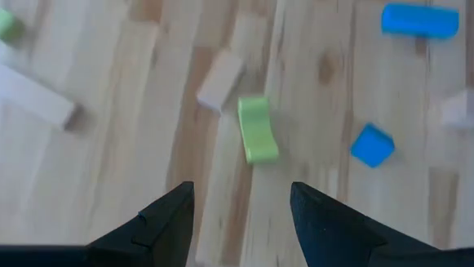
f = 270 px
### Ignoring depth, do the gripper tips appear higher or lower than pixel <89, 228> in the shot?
higher

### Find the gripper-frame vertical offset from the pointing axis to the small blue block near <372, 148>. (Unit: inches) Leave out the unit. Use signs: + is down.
1.4

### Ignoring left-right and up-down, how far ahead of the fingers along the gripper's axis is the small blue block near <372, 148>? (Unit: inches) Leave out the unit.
6.1

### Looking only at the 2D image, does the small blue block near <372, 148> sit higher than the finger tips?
yes

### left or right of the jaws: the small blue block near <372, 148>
right

